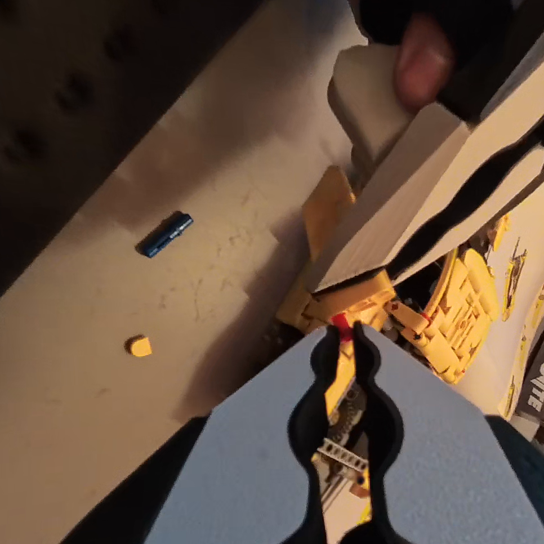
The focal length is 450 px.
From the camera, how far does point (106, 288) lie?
0.632ft

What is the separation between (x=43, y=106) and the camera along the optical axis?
0.155 meters

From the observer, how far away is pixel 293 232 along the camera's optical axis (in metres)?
0.243

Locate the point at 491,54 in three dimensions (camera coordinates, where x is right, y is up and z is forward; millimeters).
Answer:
(57, 53, 123)

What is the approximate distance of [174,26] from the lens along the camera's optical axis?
176 mm

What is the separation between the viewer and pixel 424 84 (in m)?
0.135

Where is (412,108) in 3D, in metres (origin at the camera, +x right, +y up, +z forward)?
(0.042, 0.045, 0.141)

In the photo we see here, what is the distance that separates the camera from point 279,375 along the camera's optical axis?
106 mm

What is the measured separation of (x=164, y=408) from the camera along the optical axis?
21.4 cm

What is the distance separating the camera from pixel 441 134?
0.414ft

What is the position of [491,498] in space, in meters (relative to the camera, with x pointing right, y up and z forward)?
(0.037, -0.038, 0.065)

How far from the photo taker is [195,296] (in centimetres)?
21.5
